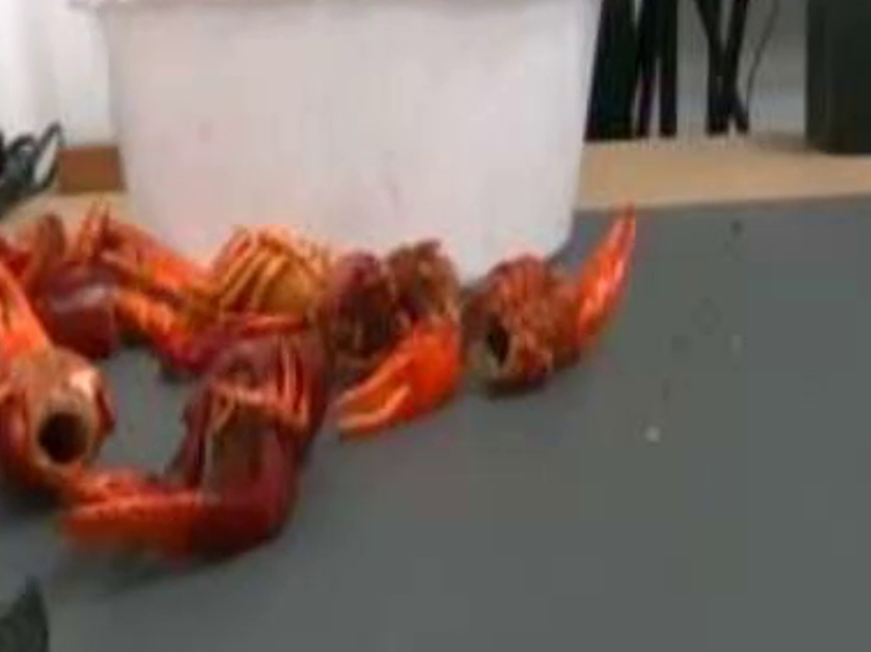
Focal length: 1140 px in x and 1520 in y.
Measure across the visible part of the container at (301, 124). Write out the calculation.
Real span ≈ 18.3 cm
Edges: (115, 133), (586, 111)
Apparent span = √((586 - 115)² + (133 - 111)²) = 472 px
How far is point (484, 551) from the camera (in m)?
0.245
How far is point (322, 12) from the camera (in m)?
0.378
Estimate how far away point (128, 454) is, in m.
0.308
